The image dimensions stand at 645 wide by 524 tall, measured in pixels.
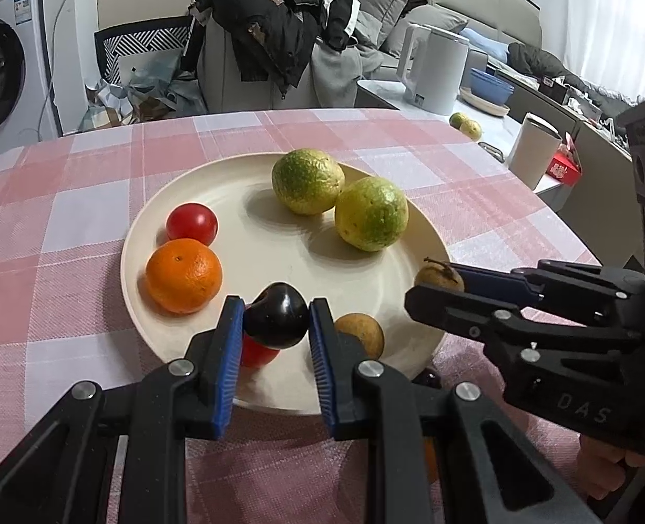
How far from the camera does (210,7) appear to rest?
0.87 metres

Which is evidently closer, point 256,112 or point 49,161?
point 49,161

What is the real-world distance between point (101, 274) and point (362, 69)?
1.33 metres

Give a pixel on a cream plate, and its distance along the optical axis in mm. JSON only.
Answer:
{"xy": [264, 219], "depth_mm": 252}

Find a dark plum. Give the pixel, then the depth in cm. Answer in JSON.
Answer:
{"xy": [276, 315], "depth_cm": 12.2}

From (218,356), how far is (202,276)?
9.6 cm

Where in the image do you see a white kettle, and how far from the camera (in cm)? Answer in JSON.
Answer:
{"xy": [435, 70], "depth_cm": 75.5}

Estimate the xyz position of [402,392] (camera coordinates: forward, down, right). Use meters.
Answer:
(0.074, 0.032, 0.020)

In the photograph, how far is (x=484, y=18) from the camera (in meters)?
1.88

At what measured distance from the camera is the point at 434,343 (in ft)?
0.57

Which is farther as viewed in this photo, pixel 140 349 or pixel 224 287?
pixel 224 287

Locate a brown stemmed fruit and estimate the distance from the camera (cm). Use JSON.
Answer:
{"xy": [439, 276], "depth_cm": 16.6}

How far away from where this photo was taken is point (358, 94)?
3.159ft

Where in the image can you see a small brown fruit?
(361,334)

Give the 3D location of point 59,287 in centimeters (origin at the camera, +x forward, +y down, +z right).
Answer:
(17.1, 2.5, -18.2)

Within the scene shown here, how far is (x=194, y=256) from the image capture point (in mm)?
172

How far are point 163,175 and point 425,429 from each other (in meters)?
0.30

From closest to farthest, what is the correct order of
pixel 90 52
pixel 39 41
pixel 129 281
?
pixel 129 281 → pixel 39 41 → pixel 90 52

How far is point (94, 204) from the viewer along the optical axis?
23.2 centimetres

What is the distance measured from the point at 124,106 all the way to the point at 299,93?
2.415 ft

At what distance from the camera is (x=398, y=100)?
2.873 feet

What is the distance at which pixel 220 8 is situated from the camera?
819 millimetres
